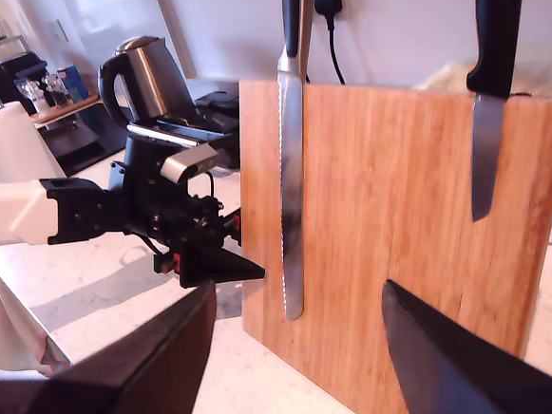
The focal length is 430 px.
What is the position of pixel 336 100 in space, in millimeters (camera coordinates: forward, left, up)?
(320, -45, 80)

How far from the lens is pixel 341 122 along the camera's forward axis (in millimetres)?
323

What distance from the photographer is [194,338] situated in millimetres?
109

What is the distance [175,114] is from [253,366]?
713 mm

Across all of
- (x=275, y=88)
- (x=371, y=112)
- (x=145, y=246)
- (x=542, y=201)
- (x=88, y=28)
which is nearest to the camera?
(x=542, y=201)

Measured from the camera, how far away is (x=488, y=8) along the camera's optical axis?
0.730 feet

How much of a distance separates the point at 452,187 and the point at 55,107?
1657 millimetres

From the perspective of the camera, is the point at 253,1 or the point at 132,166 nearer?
the point at 132,166

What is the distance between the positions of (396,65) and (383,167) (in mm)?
529

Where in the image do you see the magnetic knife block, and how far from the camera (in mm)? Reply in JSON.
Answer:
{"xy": [400, 259], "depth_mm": 316}

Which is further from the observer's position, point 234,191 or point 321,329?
point 234,191

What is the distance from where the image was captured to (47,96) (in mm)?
1594

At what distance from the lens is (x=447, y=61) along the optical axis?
2.291 ft

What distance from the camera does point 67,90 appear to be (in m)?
1.65

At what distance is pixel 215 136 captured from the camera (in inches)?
32.31

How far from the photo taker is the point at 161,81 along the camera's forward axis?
1.04m

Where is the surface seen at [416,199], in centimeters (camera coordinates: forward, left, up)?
(29.4, -9.7, 0.5)

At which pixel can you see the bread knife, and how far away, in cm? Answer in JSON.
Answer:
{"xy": [291, 183], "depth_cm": 37.1}
